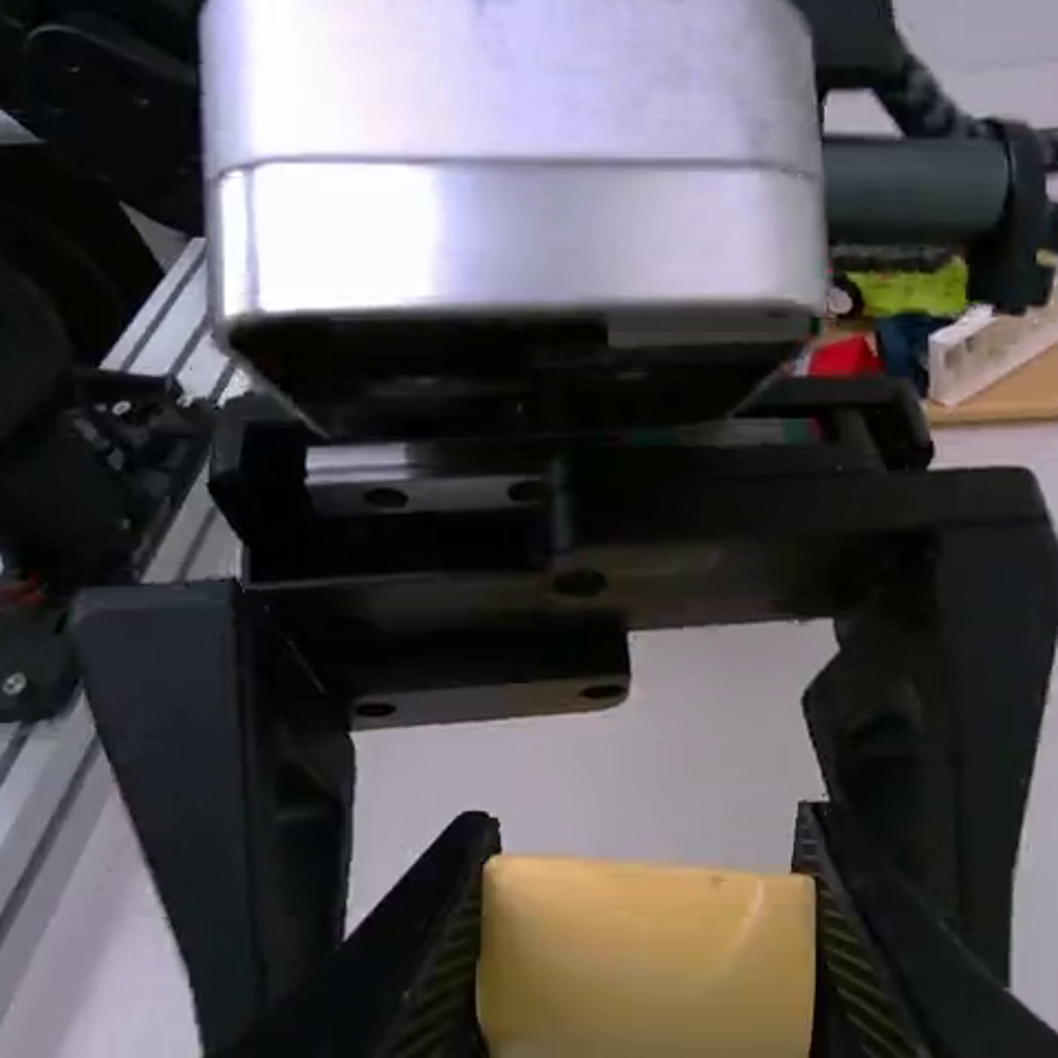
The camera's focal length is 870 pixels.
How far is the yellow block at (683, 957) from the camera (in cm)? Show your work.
Real span ~ 3.1 cm
Endpoints: (481, 957), (814, 957)
Span in the image = 814 - 481 = 333 px
Distance from the camera = focal length * real span / span in the image = 870 * 3.1 / 333 = 8.1 cm
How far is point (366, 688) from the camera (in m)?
0.13
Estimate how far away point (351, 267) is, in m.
0.06
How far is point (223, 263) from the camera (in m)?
0.06
